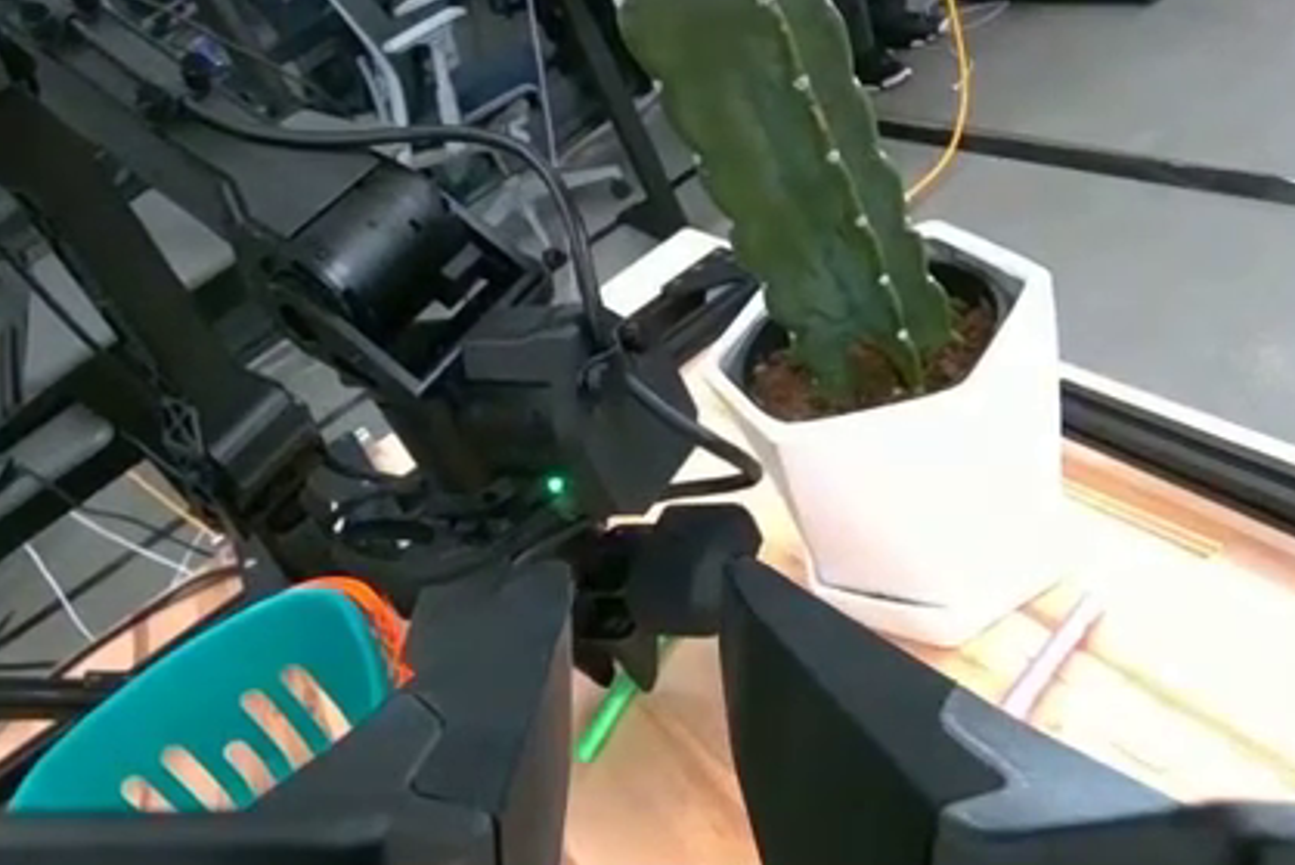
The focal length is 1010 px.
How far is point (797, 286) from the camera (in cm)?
39.4
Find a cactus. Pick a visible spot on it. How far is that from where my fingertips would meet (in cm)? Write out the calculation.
Where the fingertips would meet: at (658, 598), depth: about 10.9 cm
Cactus: at (732, 26), depth: about 32.2 cm
Forward = object depth - fingertip depth = 32.2 - 10.9 = 21.3 cm
Right of the fingertips: about 4.4 cm
Down from the fingertips: about -14.7 cm
Straight-line distance = sqrt(forward^2 + right^2 + down^2) = sqrt(21.3^2 + 4.4^2 + (-14.7)^2) = 26.3 cm
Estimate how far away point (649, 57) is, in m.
0.337
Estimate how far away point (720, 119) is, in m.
0.349
